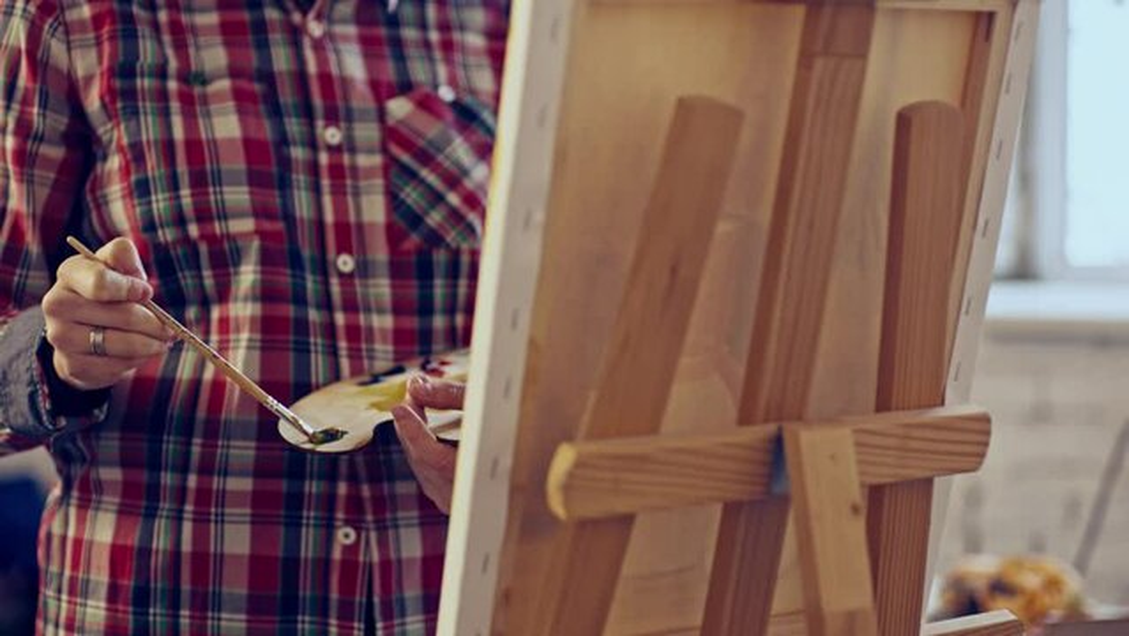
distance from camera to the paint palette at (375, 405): 6.2 feet.
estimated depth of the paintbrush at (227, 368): 5.9 feet.
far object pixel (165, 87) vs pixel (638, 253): Pixel (165, 87).
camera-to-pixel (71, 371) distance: 6.2 feet.
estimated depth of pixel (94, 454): 6.6 feet.
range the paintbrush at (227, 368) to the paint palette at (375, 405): 0.4 feet.
